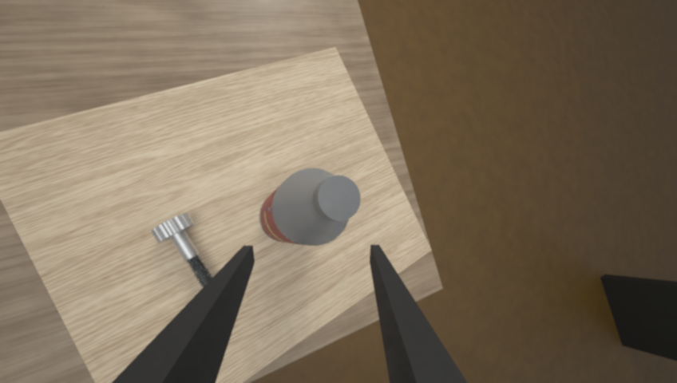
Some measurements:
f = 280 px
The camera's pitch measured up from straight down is 23 degrees.
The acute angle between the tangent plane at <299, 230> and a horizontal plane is 62 degrees.
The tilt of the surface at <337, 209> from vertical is 90 degrees.
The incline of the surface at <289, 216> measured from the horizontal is 62 degrees.
